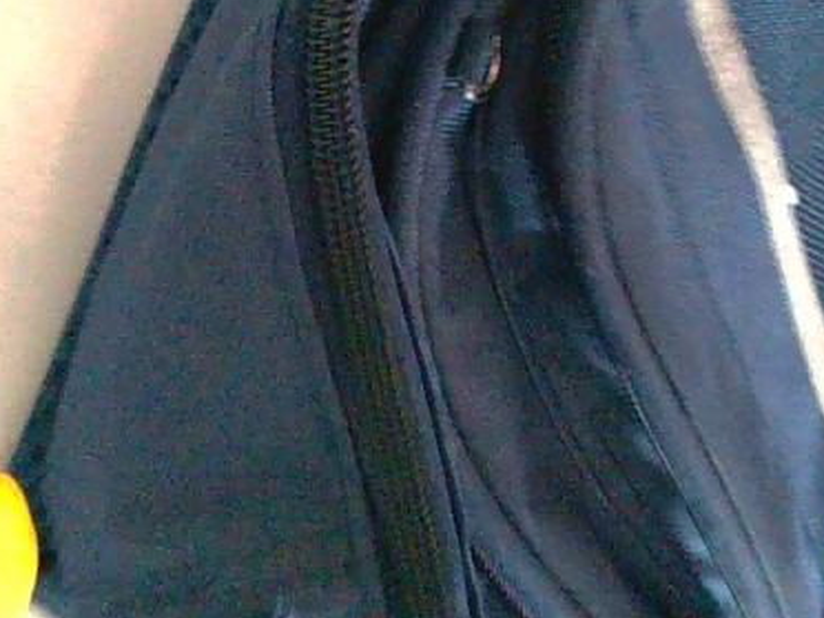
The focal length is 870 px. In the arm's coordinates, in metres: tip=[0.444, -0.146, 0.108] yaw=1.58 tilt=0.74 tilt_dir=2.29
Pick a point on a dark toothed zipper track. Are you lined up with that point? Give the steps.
Dark toothed zipper track: at (355, 331)
Spot straight below the gripper: (318, 449)
Error right in the image ≈ 0.003 m
Error up in the image ≈ 0.016 m
Image right, in the arm's axes = (cos(yaw), sin(yaw)) = (cos(1.58), sin(1.58)) = (-0.009, 1.000)
Image up, in the arm's axes = (-sin(yaw), cos(yaw)) = (-1.000, -0.009)
Move = error right × image right + error up × image up = 0.003 × (-0.009, 1.000) + 0.016 × (-1.000, -0.009) = (-0.016, 0.003) m
New position = tip + move = (0.444, -0.146) + (-0.016, 0.003) = (0.428, -0.143) m
Length of the move = √((-0.016)² + 0.003²) = 0.016 m
Lined up (within 0.02 m)? 0.016 < 0.02, so yes
